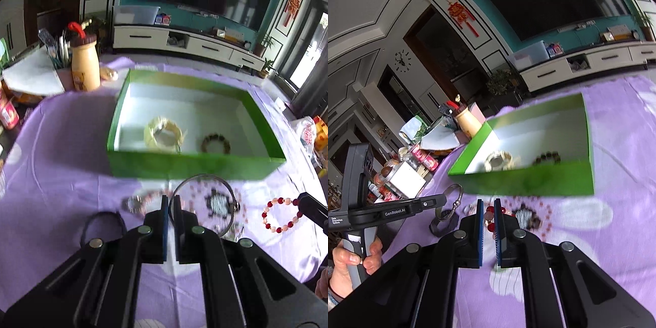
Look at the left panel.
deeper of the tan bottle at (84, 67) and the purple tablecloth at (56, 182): The tan bottle
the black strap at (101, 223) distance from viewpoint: 0.183 metres
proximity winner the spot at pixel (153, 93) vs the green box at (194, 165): The green box at (194, 165)
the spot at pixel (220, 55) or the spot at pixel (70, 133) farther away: The spot at pixel (220, 55)
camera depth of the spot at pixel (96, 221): 0.182 metres
